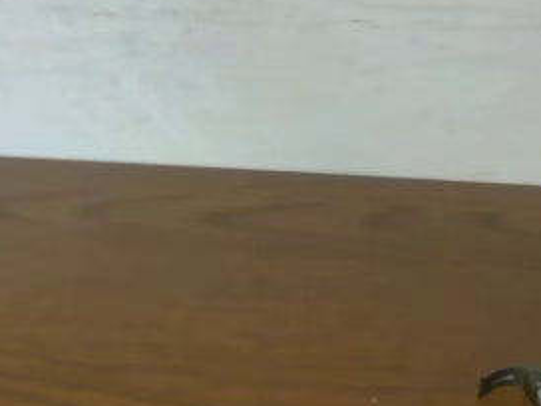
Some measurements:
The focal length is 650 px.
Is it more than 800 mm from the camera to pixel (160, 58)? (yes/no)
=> no
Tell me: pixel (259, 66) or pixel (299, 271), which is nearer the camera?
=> pixel (299, 271)
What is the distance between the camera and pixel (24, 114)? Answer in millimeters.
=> roughly 627 mm
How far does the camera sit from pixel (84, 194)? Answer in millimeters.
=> roughly 586 mm
